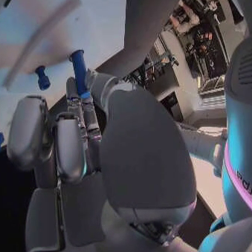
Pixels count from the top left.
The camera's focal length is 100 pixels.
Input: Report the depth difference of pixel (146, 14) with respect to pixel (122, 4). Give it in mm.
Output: 48 mm.
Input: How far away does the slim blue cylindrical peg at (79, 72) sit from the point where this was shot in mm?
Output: 109 mm.
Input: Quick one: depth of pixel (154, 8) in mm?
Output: 121 mm.
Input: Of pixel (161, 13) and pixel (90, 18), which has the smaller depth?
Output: Pixel (90, 18).
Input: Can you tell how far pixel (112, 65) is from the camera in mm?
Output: 259 mm.
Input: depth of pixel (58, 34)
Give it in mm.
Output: 62 mm.
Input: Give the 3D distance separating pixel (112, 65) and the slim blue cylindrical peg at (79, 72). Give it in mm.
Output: 173 mm.
